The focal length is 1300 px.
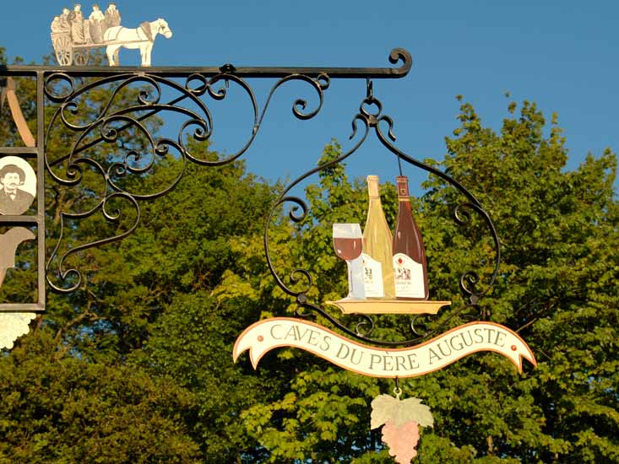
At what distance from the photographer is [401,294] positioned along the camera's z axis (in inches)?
291

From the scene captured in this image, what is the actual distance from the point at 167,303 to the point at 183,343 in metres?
4.79

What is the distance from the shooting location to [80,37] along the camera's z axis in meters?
7.50

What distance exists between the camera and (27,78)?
114ft

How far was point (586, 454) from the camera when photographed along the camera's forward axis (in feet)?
92.0

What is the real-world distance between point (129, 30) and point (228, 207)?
29404mm

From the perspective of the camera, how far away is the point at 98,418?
28269mm

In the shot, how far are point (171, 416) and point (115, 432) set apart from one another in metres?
2.16

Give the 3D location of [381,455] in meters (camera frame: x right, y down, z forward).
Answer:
(1.46, 4.55, 26.49)

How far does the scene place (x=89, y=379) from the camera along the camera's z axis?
29319 mm

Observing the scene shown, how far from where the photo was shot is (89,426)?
28.4 m

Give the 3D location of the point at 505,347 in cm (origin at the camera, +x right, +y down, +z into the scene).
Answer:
(111, 65, 734)

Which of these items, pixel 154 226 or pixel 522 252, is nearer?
pixel 522 252

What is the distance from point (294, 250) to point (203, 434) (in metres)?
5.25

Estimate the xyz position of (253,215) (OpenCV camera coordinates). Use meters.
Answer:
(-1.61, -0.48, 37.58)

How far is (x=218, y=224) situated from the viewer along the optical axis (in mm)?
36895

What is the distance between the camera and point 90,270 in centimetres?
3307

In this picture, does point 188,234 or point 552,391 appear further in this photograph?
point 188,234

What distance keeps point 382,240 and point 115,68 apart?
1.88 m

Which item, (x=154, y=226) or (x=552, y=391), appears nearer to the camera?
(x=552, y=391)

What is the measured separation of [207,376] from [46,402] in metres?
4.41
